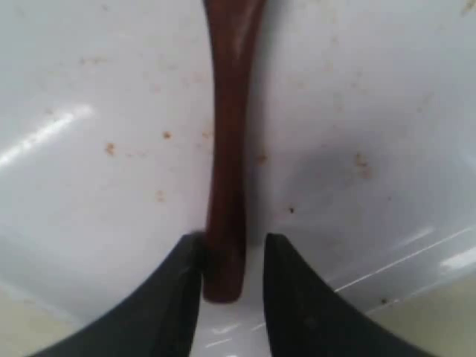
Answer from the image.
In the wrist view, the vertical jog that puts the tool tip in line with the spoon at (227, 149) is 4 centimeters up.
